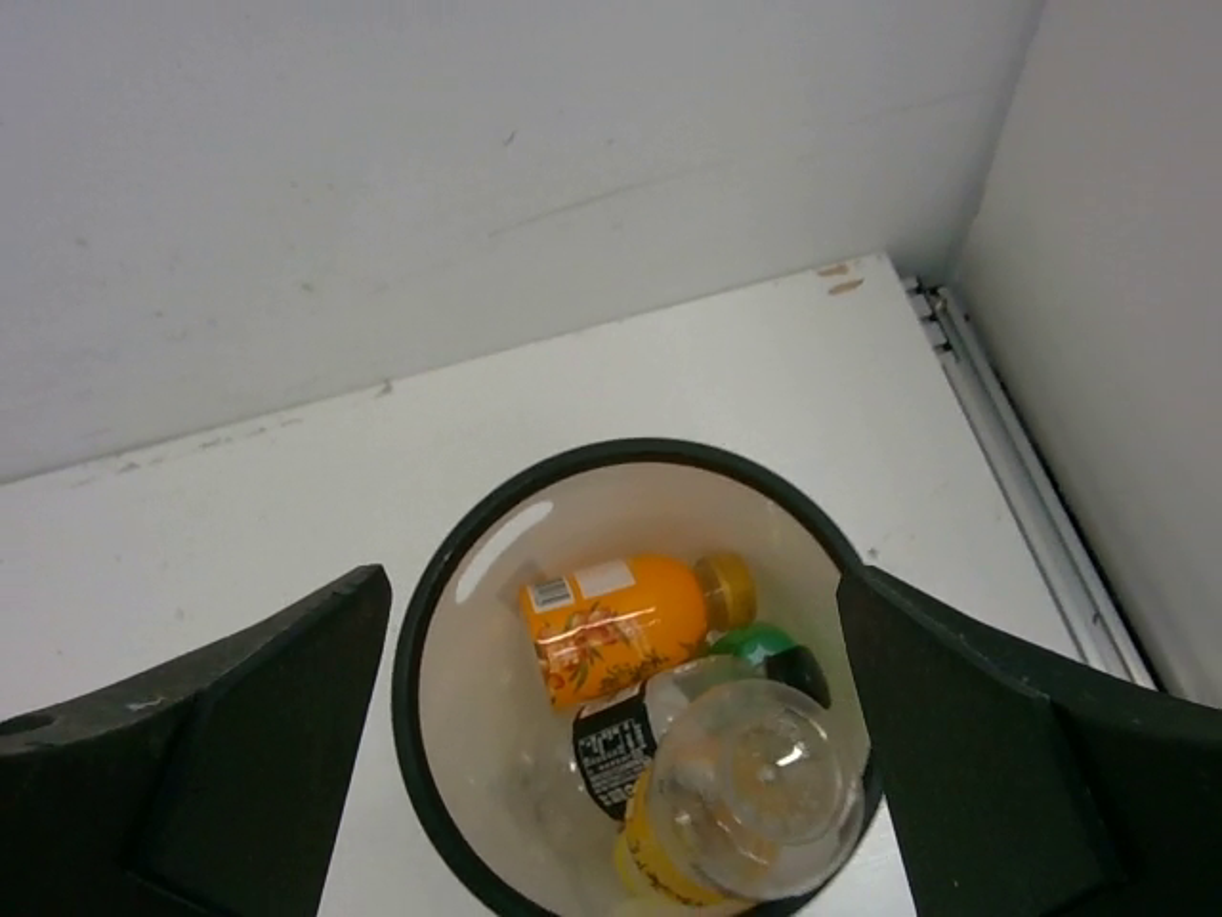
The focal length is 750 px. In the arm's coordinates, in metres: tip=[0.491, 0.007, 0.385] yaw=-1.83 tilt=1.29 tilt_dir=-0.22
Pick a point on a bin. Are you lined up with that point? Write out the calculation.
Bin: pixel (409, 671)
Going straight down, the gripper lands at: (671, 709)
Offset right in the picture ≈ -0.101 m
Offset up in the picture ≈ 0.011 m
Picture right, in the arm's axes = (cos(yaw), sin(yaw)) = (cos(-1.83), sin(-1.83)) = (-0.256, -0.967)
Picture up, in the arm's axes = (-sin(yaw), cos(yaw)) = (0.967, -0.256)
Move = offset right × picture right + offset up × picture up = -0.101 × (-0.256, -0.967) + 0.011 × (0.967, -0.256) = (0.036, 0.095) m
Goal = tip + move = (0.491, 0.007) + (0.036, 0.095) = (0.527, 0.102) m
Length of the move = √(0.036² + 0.095²) = 0.102 m
Lined up (within 0.02 m)? 0.102 ≥ 0.02, so no
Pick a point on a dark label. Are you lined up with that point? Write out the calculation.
Dark label: pixel (613, 736)
Going straight down, the gripper lands at: (671, 709)
Offset right in the picture ≈ -0.026 m
Offset up in the picture ≈ -0.010 m
Picture right, in the arm's axes = (cos(yaw), sin(yaw)) = (cos(-1.83), sin(-1.83)) = (-0.256, -0.967)
Picture up, in the arm's axes = (-sin(yaw), cos(yaw)) = (0.967, -0.256)
Move = offset right × picture right + offset up × picture up = -0.026 × (-0.256, -0.967) + (-0.010) × (0.967, -0.256) = (-0.003, 0.028) m
Goal = tip + move = (0.491, 0.007) + (-0.003, 0.028) = (0.488, 0.035) m
Length of the move = √((-0.003)² + 0.028²) = 0.028 m
Lined up (within 0.02 m)? 0.028 ≥ 0.02, so no
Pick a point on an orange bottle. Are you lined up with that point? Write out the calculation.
Orange bottle: pixel (621, 621)
Going straight down, the gripper lands at: (671, 709)
Offset right in the picture ≈ -0.024 m
Offset up in the picture ≈ 0.043 m
Picture right, in the arm's axes = (cos(yaw), sin(yaw)) = (cos(-1.83), sin(-1.83)) = (-0.256, -0.967)
Picture up, in the arm's axes = (-sin(yaw), cos(yaw)) = (0.967, -0.256)
Move = offset right × picture right + offset up × picture up = -0.024 × (-0.256, -0.967) + 0.043 × (0.967, -0.256) = (0.048, 0.012) m
Goal = tip + move = (0.491, 0.007) + (0.048, 0.012) = (0.539, 0.019) m
Length of the move = √(0.048² + 0.012²) = 0.049 m
Lined up (within 0.02 m)? 0.049 ≥ 0.02, so no
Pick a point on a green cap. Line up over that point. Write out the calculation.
Green cap: pixel (760, 644)
Going straight down, the gripper lands at: (671, 709)
Offset right in the picture ≈ 0.041 m
Offset up in the picture ≈ 0.029 m
Picture right, in the arm's axes = (cos(yaw), sin(yaw)) = (cos(-1.83), sin(-1.83)) = (-0.256, -0.967)
Picture up, in the arm's axes = (-sin(yaw), cos(yaw)) = (0.967, -0.256)
Move = offset right × picture right + offset up × picture up = 0.041 × (-0.256, -0.967) + 0.029 × (0.967, -0.256) = (0.018, -0.047) m
Goal = tip + move = (0.491, 0.007) + (0.018, -0.047) = (0.509, -0.040) m
Length of the move = √(0.018² + (-0.047)²) = 0.050 m
Already lined up (within 0.02 m)? 0.050 ≥ 0.02, so no
